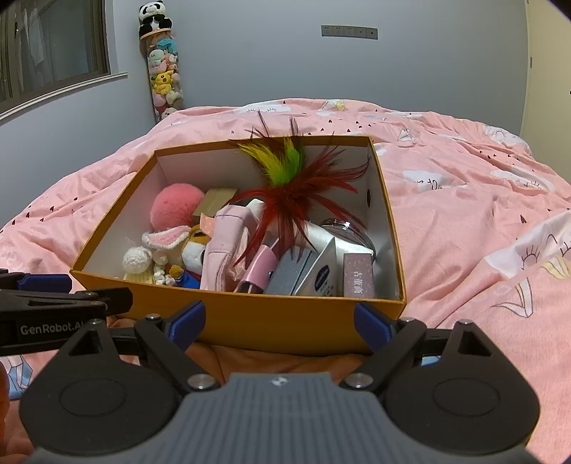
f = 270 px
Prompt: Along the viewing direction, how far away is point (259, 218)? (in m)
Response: It's roughly 0.278 m from the lens.

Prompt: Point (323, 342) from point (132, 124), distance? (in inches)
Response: ~81.5 in

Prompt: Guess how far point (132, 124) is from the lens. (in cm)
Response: Roughly 162.0 cm.

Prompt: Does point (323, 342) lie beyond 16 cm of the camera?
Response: yes

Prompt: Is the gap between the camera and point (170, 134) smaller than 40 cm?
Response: no

